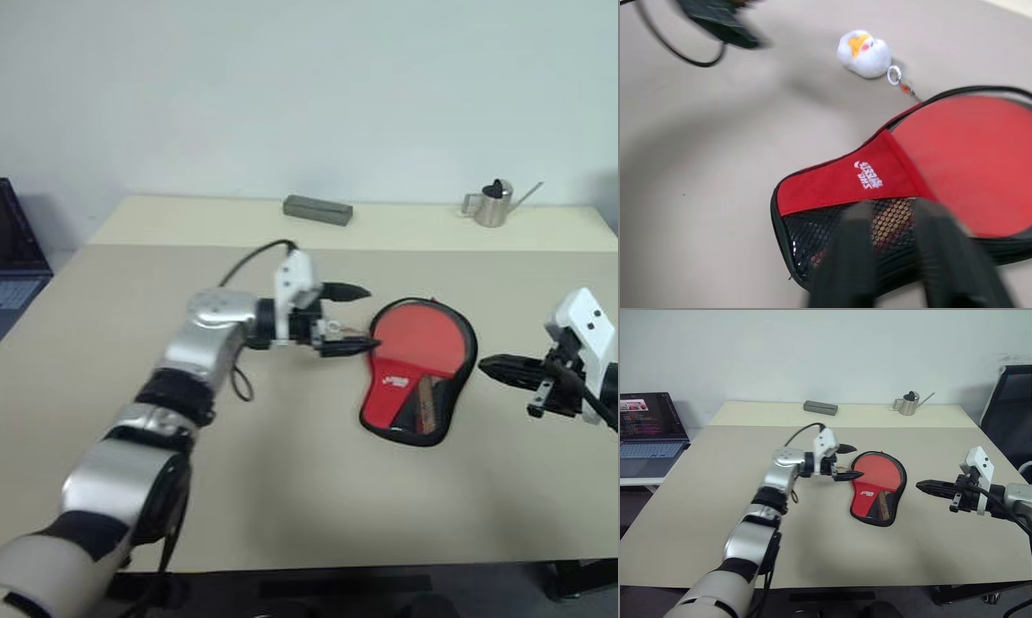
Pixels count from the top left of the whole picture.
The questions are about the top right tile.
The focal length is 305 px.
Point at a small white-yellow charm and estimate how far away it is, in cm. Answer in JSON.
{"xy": [865, 53], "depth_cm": 34.1}
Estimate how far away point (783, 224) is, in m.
0.24
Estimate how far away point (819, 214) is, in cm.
23.9
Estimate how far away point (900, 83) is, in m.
0.35
